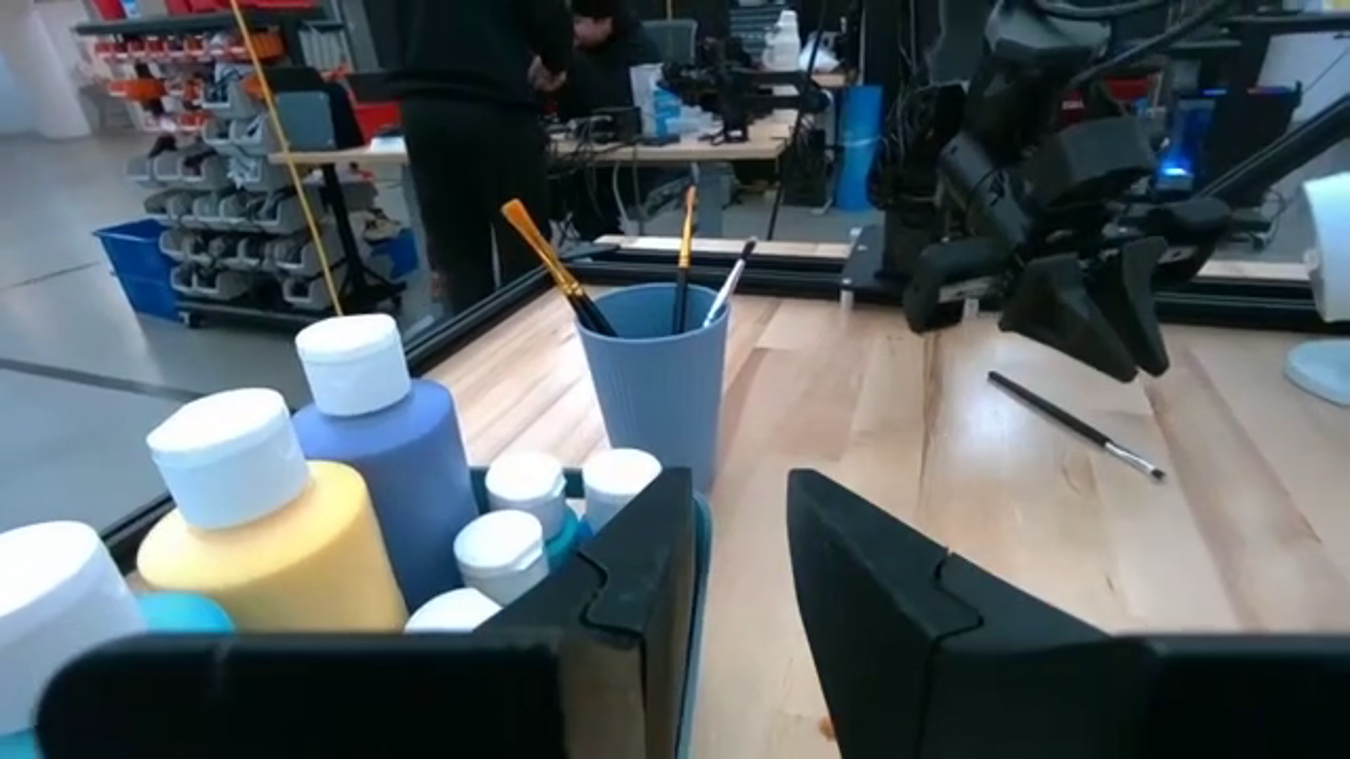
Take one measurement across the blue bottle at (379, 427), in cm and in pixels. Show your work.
Physical span ≈ 7.7 cm
Opposite edges: (311, 328), (455, 538)
Span in the image = √((455 − 311)² + (538 − 328)²) = 255 px
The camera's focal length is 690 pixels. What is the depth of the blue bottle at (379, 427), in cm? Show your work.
Distance = focal length × physical span / span in the image = 690 × 7.7 / 255 = 20.8 cm
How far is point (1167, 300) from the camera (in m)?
0.556
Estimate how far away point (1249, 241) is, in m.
3.153
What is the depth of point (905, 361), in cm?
52.5
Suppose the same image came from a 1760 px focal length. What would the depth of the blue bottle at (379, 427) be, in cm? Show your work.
Distance = focal length × physical span / span in the image = 1760 × 7.7 / 255 = 53.1 cm
